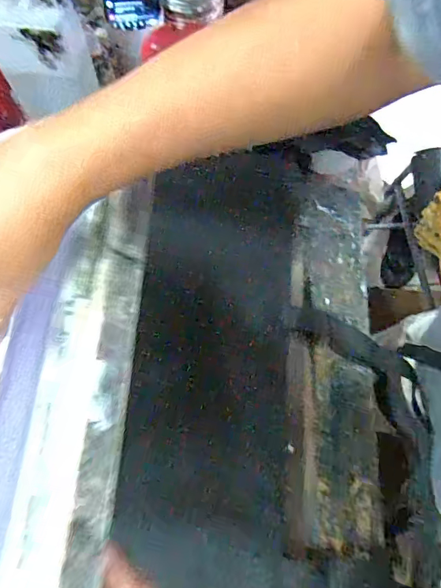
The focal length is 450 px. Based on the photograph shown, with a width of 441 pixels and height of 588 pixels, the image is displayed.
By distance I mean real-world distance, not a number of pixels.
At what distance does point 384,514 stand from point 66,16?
0.637 metres

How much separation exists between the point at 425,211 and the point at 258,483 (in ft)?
1.953

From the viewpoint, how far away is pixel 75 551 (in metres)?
0.255

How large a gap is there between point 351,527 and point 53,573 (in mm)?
372

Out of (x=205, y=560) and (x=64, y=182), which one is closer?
(x=64, y=182)

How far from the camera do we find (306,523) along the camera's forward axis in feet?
1.723

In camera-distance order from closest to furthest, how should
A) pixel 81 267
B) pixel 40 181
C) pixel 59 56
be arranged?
pixel 40 181 → pixel 81 267 → pixel 59 56

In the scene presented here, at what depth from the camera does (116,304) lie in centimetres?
28.7

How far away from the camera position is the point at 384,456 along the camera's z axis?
1.838ft

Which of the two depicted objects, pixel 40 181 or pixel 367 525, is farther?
pixel 367 525

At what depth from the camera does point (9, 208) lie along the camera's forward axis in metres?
0.212

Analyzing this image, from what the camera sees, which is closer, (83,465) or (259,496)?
(83,465)

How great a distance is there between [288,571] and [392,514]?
0.415ft

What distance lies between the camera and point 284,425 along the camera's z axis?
1.836ft

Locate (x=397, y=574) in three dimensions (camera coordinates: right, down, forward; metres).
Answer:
(0.178, 0.273, 0.516)

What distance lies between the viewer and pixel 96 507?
0.875 feet

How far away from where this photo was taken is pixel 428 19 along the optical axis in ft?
0.709

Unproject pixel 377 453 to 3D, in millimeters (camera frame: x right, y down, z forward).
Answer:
(179, 173, 560)

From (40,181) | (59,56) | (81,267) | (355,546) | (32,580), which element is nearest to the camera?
(40,181)

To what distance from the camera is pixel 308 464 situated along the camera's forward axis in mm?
548

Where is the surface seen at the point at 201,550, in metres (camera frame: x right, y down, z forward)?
(-0.019, 0.246, 0.500)

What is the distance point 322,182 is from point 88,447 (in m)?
0.491

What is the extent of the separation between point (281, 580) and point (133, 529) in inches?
6.18
